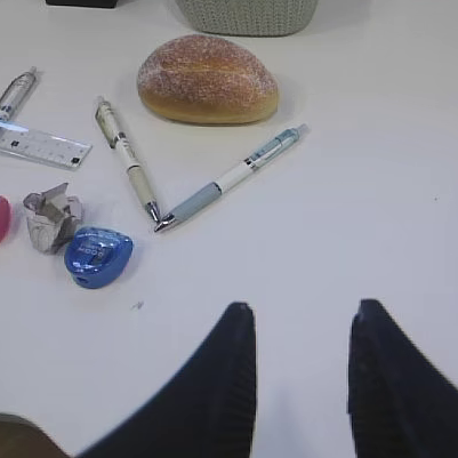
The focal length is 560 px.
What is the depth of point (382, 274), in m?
0.378
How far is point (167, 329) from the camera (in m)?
0.353
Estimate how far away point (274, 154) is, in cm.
44.0
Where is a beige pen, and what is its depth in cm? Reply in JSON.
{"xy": [105, 118], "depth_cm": 46.1}
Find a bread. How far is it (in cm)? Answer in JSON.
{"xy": [202, 79], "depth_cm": 42.2}
